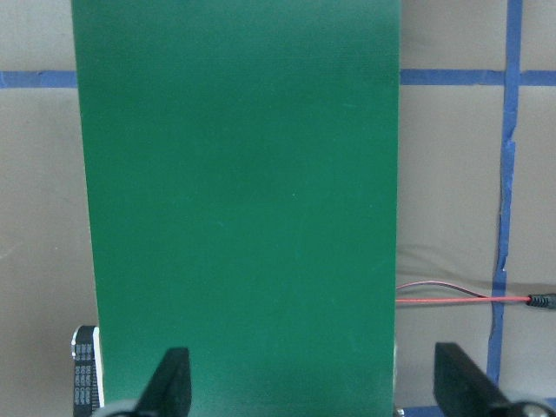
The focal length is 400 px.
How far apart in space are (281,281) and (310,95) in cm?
9.1

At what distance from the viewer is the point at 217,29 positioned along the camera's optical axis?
0.601ft

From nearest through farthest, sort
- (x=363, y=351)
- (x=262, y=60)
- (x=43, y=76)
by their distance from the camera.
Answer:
1. (x=262, y=60)
2. (x=363, y=351)
3. (x=43, y=76)

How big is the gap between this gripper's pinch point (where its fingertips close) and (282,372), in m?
0.057

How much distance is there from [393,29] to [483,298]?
193mm

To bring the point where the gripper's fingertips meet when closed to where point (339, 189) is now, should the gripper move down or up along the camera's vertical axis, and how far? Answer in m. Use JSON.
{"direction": "up", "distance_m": 0.067}

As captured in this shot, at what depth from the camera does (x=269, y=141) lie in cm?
19.1

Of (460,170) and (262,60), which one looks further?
(460,170)

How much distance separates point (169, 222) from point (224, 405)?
100 millimetres

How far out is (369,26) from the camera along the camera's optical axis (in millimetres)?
186

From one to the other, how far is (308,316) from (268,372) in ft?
0.119

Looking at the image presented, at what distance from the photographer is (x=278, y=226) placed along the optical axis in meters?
0.197

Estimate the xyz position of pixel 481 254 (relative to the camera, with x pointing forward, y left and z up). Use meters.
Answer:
(0.280, -0.140, -0.032)

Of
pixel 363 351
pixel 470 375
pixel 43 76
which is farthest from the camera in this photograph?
pixel 43 76

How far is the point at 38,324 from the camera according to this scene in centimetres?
27.1

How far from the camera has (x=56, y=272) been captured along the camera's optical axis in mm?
267

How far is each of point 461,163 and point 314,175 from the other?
0.429 ft

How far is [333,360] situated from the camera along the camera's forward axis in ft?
0.686

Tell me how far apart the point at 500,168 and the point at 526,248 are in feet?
0.195

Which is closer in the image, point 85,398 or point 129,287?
point 129,287

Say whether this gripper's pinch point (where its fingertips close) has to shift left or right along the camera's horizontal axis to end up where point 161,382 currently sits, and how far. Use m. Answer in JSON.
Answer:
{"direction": "left", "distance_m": 0.047}

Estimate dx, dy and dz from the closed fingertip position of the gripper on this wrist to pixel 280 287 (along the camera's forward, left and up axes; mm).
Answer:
(42, 12, 18)

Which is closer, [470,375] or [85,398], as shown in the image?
[470,375]

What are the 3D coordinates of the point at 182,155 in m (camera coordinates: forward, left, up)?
(0.190, 0.046, 0.025)

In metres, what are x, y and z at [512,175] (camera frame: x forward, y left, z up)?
(0.274, -0.158, 0.023)

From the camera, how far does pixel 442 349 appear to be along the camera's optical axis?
138 millimetres

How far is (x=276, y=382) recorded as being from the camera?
21.0 cm
